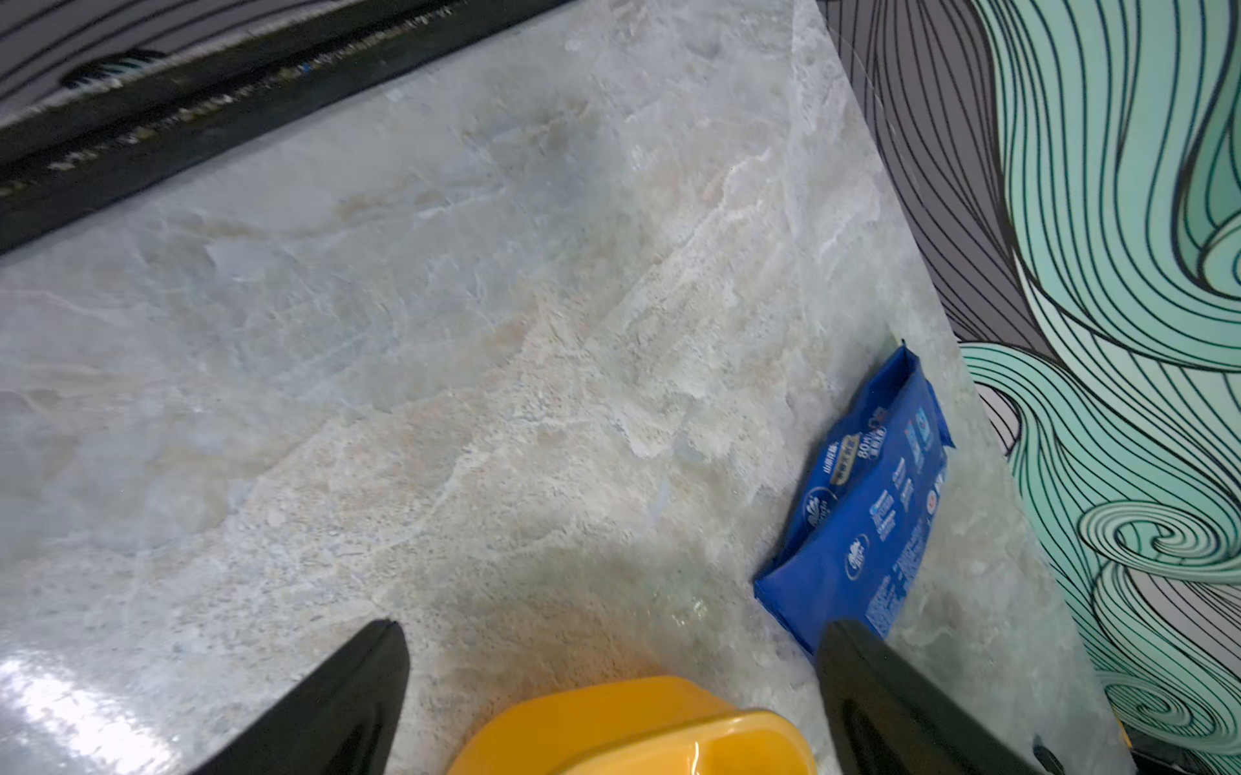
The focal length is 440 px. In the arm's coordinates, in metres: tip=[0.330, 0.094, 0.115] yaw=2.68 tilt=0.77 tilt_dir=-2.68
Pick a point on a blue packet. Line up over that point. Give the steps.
Blue packet: pixel (842, 569)
Where the gripper would land: (485, 549)
Error right in the image ≈ 0.210 m
Error up in the image ≈ -0.029 m
Image right, in the arm's axes = (cos(yaw), sin(yaw)) = (cos(2.68), sin(2.68)) = (-0.895, 0.445)
Image up, in the arm's axes = (-sin(yaw), cos(yaw)) = (-0.445, -0.895)
Move = error right × image right + error up × image up = 0.210 × (-0.895, 0.445) + (-0.029) × (-0.445, -0.895) = (-0.175, 0.119) m
New position = tip + move = (0.330, 0.094) + (-0.175, 0.119) = (0.155, 0.213) m
Distance to move = √((-0.175)² + 0.119²) = 0.212 m
Lined up before the move (within 0.02 m)? 0.212 ≥ 0.02, so no
